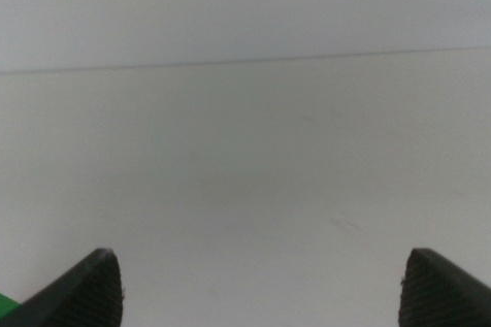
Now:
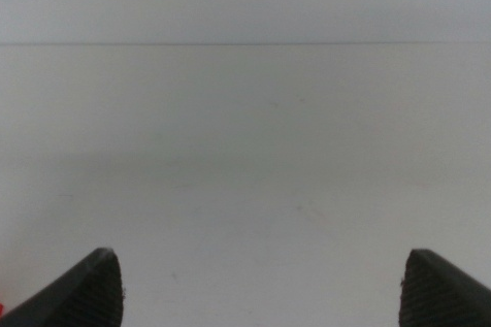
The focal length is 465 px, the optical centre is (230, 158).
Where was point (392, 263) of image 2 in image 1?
hidden
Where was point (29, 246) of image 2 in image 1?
hidden
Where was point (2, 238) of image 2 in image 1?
[46, 262]
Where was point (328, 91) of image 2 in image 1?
[358, 99]
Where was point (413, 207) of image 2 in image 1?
[453, 215]
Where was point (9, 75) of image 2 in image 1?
[43, 100]
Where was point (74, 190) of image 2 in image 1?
[112, 211]
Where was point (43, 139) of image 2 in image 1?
[79, 162]
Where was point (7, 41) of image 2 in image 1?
[39, 67]
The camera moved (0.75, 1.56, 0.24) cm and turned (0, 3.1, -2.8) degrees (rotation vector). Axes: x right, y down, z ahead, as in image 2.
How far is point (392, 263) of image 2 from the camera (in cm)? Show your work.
In image 1: hidden, so can't triangulate
Depth ≈ 41.2 cm
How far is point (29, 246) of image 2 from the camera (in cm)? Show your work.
In image 1: hidden, so can't triangulate
Depth ≈ 44.6 cm
